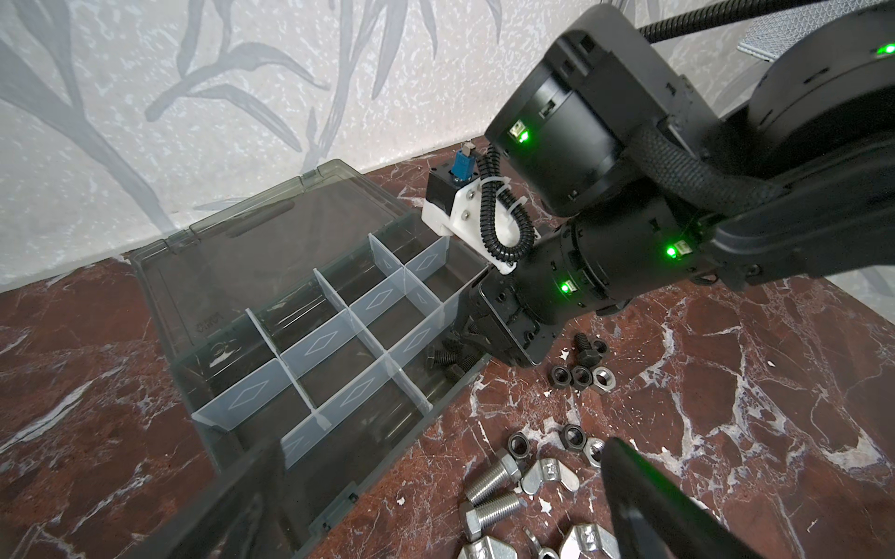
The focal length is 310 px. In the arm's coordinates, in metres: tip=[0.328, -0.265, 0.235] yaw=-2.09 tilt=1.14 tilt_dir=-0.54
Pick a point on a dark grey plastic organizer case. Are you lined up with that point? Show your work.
Dark grey plastic organizer case: at (303, 294)
Going straight down, the gripper lands at: (431, 517)
Error right in the image ≈ -0.146 m
Error up in the image ≈ 0.189 m
Image right, in the arm's axes = (cos(yaw), sin(yaw)) = (cos(-2.09), sin(-2.09)) = (-0.496, -0.868)
Image up, in the arm's axes = (-sin(yaw), cos(yaw)) = (0.868, -0.496)
Move = error right * image right + error up * image up = -0.146 * (-0.496, -0.868) + 0.189 * (0.868, -0.496) = (0.236, 0.033) m
Goal = tip + move = (0.328, -0.265) + (0.236, 0.033) = (0.564, -0.232) m
Length of the move = sqrt(0.236^2 + 0.033^2) = 0.238 m
Lined up (within 0.02 m)? 0.238 >= 0.02, so no
